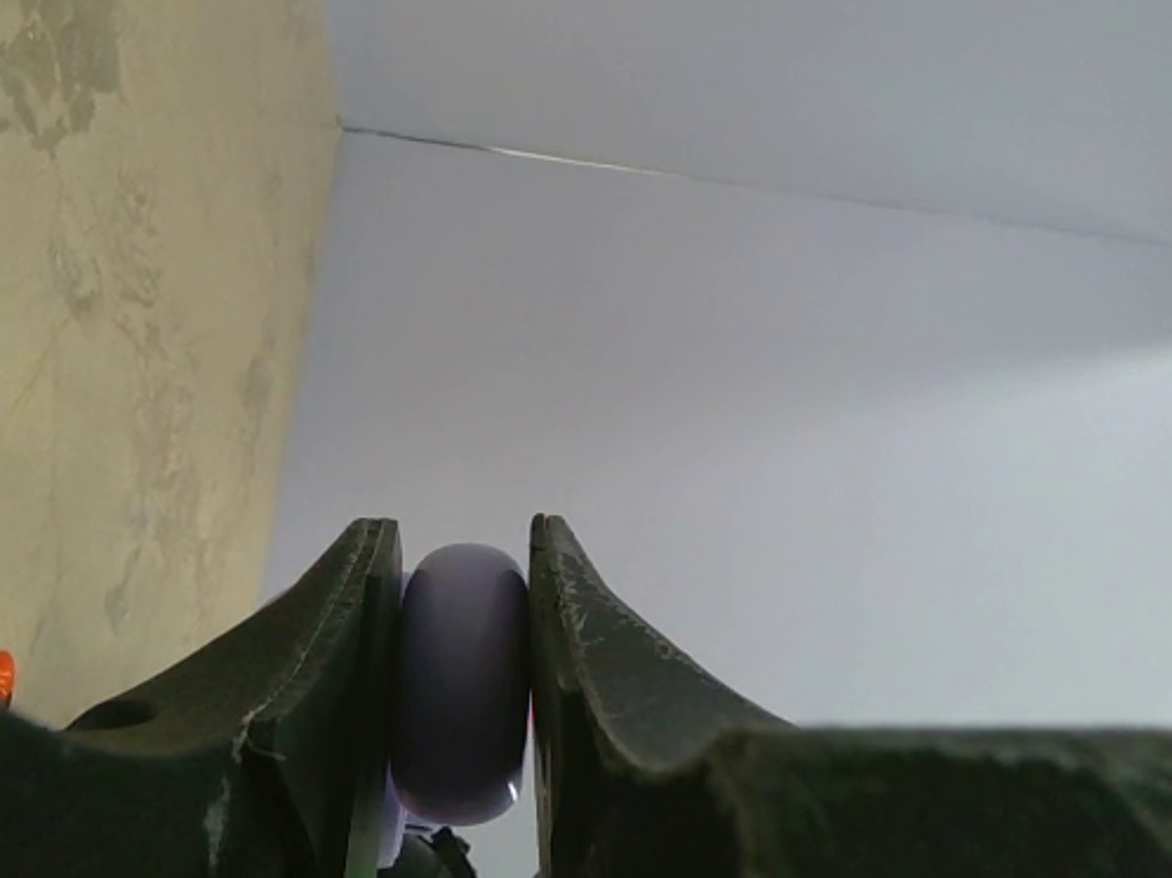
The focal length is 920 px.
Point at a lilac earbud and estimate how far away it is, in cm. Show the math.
Pixel: (464, 620)
Endpoints: (455, 825), (467, 545)
Apparent size = √((467 − 455)² + (825 − 545)²) = 280 px
Real size ≈ 3.8 cm
Depth = focal length × real size / apparent size = 920 × 3.8 / 280 = 12.5 cm
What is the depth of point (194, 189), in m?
0.453
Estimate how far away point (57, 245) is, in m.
0.311
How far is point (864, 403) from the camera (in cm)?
90.5
